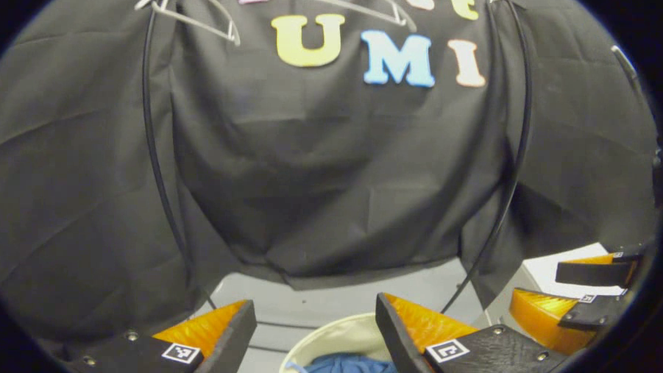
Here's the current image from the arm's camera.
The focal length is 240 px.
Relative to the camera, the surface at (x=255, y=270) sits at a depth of 117.3 centimeters.
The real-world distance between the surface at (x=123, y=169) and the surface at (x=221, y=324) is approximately 90.1 centimeters.
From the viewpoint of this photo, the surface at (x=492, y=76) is 90.4 centimeters away.
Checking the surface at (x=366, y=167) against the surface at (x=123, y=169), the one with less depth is the surface at (x=123, y=169).
